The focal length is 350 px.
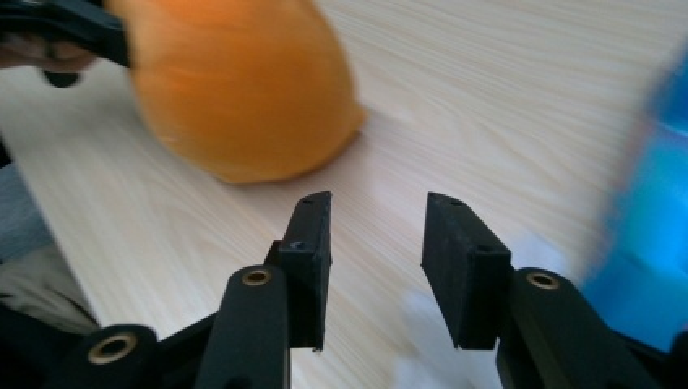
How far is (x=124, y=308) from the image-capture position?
20.4 centimetres

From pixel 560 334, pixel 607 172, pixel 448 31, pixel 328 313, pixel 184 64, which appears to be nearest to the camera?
pixel 560 334

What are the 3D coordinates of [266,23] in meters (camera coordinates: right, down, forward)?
(-0.035, -0.079, 0.161)

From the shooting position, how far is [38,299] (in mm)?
314

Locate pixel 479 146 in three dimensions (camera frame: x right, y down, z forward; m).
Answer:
(0.091, -0.033, 0.233)

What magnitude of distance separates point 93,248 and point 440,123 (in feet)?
0.83

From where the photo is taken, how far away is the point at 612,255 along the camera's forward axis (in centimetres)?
17.2

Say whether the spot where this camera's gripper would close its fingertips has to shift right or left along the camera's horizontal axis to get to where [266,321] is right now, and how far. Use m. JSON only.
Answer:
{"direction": "left", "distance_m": 0.021}

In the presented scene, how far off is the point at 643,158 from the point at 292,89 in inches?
8.06

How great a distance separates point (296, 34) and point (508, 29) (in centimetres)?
22.2

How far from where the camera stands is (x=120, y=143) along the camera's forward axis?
29.3 centimetres

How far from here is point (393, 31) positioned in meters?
0.33

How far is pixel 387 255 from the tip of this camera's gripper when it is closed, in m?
0.09

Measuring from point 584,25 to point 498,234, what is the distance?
22.1 centimetres

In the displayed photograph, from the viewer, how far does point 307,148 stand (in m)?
0.21

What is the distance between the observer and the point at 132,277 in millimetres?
216

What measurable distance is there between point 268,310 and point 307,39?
15.2 centimetres

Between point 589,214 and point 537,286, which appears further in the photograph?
point 589,214

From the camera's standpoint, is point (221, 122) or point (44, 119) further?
point (44, 119)

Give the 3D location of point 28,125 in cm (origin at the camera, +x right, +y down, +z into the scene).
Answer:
(-29.6, -6.6, 32.9)

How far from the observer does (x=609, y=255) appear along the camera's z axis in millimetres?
173

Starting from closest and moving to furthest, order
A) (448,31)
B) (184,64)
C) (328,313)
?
(184,64), (328,313), (448,31)

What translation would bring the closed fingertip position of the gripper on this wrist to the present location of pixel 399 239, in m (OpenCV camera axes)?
(0.024, 0.017, 0.091)

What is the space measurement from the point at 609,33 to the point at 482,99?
0.13 metres

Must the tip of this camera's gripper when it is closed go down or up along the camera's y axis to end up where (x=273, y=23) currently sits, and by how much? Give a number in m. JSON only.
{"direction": "up", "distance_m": 0.088}

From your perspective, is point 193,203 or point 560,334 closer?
point 560,334

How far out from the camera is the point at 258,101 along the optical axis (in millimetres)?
178
